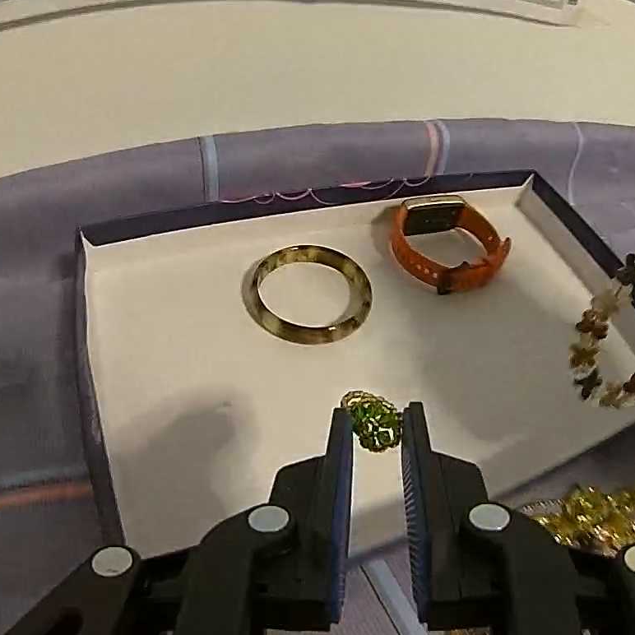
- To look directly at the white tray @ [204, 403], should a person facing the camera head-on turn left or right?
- Right.
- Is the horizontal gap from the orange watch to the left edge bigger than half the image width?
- Yes.
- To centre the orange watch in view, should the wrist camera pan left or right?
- Right.
